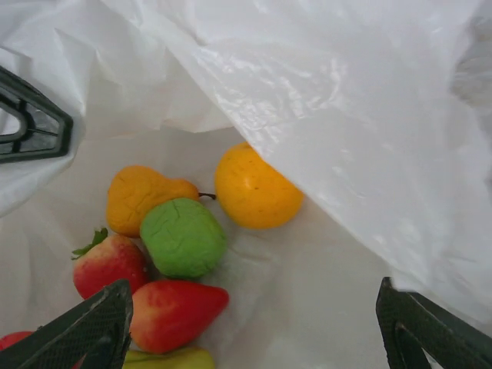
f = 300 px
**Holding the gripper still, which way must the green apple near (x=183, y=237) be shifted, right or left as the camera sees it, to end up at the gripper?**
right

**In top-left-origin pixel coordinates, is the y of the orange pear near (x=142, y=198) minus the y of the strawberry near (x=177, y=311) positive or negative?**
negative

**Someone behind the camera has a finger on the yellow-orange citrus near (x=255, y=188). Should I tell them to slide it left or right to reach the strawberry near (x=177, y=311)?**
left

**Quick one, camera's view: which side of the strawberry near (x=177, y=311) is farther from the gripper, right or left?**
left

